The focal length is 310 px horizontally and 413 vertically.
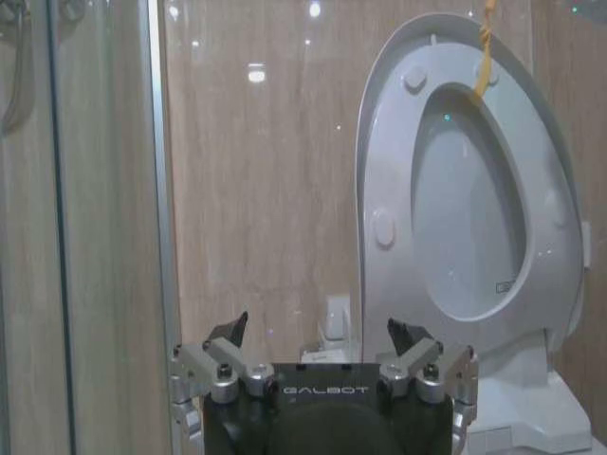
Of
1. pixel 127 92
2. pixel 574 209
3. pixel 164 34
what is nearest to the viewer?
pixel 574 209

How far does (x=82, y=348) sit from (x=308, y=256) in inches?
21.08

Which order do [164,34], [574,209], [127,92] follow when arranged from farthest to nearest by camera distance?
1. [164,34]
2. [127,92]
3. [574,209]

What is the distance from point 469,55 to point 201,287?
29.56 inches

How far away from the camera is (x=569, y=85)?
824 millimetres

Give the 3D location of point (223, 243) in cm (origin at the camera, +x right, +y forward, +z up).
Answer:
(-22.4, 85.1, -2.5)

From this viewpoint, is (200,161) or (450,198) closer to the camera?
(450,198)

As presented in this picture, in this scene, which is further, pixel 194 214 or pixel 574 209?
pixel 194 214

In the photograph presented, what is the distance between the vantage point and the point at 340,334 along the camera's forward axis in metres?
0.695

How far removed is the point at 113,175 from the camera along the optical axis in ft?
2.020

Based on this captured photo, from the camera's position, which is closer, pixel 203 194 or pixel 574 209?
pixel 574 209

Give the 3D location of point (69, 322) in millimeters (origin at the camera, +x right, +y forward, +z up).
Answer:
(-338, 444, -99)

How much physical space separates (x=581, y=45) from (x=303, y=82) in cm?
72.4

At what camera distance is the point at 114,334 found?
1.931ft

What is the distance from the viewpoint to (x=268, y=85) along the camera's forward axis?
0.852 metres

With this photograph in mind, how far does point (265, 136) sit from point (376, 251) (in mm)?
469

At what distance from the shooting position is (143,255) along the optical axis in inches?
28.47

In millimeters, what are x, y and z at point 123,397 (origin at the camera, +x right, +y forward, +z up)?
(-368, 627, -255)

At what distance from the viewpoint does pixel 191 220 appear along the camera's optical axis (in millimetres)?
846

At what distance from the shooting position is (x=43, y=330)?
78.5cm

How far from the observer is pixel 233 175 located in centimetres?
85.5

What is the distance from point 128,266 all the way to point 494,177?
0.751 m

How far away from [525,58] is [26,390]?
154.9 cm
